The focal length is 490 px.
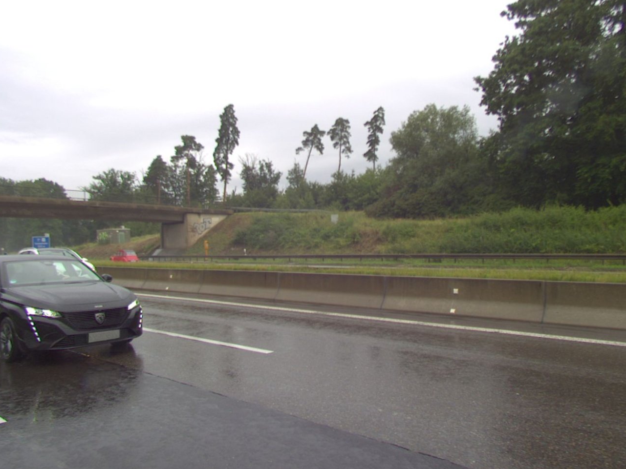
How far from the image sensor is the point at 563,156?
40.3 meters

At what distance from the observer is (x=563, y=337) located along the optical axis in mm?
8758

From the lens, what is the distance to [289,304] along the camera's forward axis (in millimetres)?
13097

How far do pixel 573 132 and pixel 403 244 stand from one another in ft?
51.0

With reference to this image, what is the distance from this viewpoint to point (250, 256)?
174 ft

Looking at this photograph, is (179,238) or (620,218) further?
(179,238)

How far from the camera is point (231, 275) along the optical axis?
15010 millimetres

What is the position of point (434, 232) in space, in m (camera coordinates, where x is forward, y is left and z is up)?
(40.35, -10.06, 0.16)

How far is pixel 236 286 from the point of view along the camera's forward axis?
48.3 ft

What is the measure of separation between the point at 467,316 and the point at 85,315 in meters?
7.09

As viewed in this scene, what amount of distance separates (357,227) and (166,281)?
34692mm

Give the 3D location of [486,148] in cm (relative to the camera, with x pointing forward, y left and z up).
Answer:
(4847, -1714, 827)

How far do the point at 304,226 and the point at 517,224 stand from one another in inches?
917

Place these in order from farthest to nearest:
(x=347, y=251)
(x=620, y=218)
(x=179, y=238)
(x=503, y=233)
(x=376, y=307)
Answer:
(x=179, y=238) → (x=347, y=251) → (x=503, y=233) → (x=620, y=218) → (x=376, y=307)

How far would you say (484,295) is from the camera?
991cm

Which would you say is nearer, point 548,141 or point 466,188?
point 548,141

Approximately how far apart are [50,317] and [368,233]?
40618 millimetres

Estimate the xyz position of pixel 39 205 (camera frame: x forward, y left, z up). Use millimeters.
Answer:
(46692, 26360, 2753)

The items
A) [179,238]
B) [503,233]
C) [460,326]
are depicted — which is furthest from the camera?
[179,238]

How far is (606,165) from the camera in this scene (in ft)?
122

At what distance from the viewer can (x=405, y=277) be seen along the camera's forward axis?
11.1 metres

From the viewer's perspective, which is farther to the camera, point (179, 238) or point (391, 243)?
point (179, 238)

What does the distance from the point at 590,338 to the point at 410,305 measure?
3563 mm
